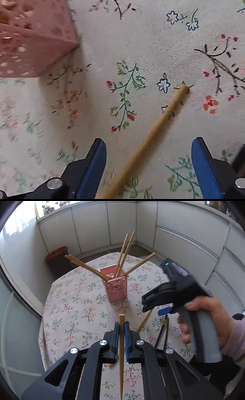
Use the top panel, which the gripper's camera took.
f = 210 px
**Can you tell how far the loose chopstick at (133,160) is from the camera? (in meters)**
About 0.155m.

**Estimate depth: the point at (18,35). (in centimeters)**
Estimated at 12.3cm.

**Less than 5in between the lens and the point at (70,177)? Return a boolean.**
true

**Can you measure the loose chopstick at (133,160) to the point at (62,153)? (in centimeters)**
Roughly 7.6cm in a straight line.

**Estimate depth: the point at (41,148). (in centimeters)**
About 20.9cm from the camera.

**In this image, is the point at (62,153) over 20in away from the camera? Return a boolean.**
false

